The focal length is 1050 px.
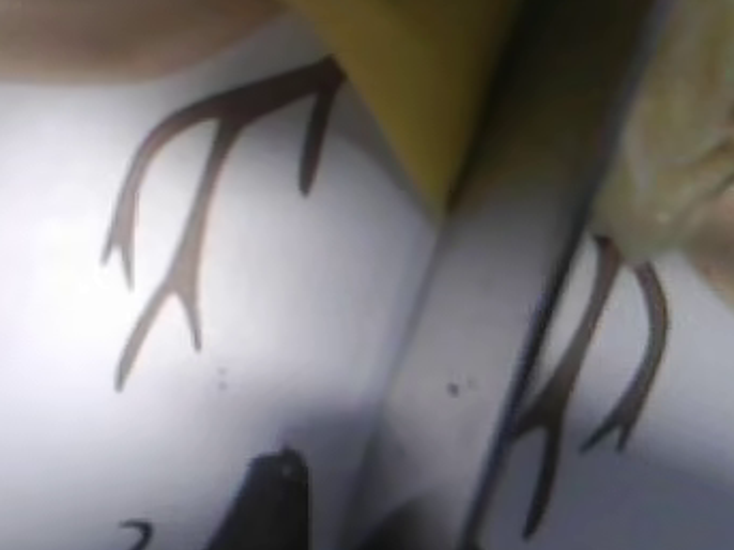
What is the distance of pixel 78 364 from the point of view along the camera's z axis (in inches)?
4.64

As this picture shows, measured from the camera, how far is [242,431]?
0.12 m

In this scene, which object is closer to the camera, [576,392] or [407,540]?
[407,540]

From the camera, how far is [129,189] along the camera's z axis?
116 mm

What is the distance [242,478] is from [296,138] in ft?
0.13

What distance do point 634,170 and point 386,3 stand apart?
0.03m

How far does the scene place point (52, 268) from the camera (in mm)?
116

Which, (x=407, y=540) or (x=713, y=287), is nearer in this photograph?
(x=407, y=540)

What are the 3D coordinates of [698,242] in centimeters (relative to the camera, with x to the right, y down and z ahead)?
(3.7, -0.4, 11.9)

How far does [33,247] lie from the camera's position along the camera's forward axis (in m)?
0.12

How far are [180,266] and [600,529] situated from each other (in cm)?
5.7

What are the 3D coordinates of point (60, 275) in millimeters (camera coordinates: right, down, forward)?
(-34, 0, 117)

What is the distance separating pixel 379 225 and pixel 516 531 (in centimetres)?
3.9

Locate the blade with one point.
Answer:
(486,362)

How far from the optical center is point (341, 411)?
12.0 centimetres

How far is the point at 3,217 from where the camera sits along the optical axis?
11.5cm

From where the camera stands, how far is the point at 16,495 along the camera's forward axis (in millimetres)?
119
